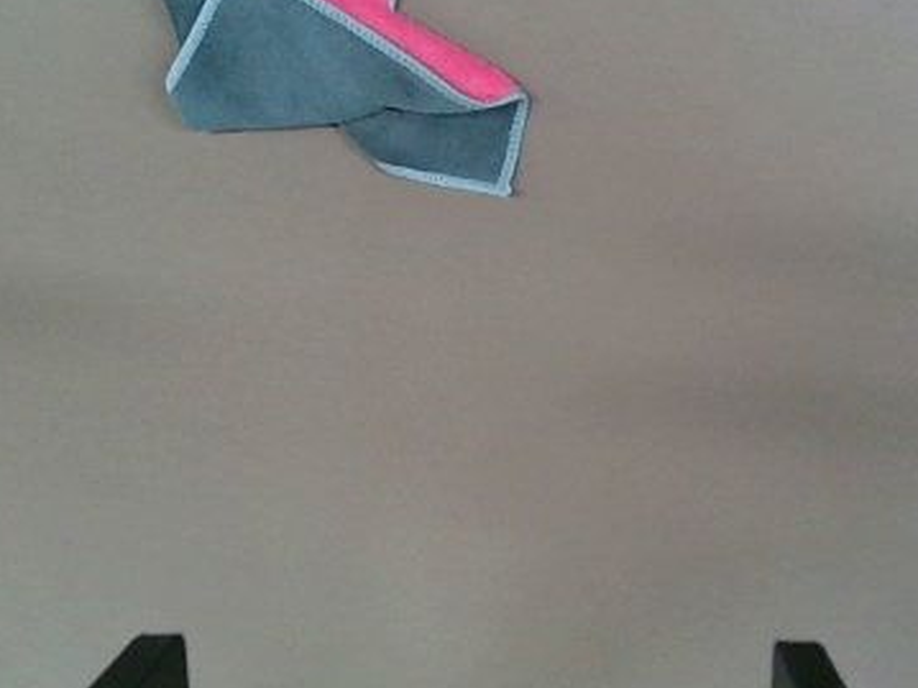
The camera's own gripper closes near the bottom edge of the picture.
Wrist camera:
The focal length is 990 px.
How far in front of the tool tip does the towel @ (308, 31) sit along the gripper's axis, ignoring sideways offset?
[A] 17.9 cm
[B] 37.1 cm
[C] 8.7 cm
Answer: [B] 37.1 cm
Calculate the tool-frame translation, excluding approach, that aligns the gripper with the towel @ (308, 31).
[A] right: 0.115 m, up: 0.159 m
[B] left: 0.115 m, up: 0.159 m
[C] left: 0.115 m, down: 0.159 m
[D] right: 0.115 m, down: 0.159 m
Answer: [B] left: 0.115 m, up: 0.159 m
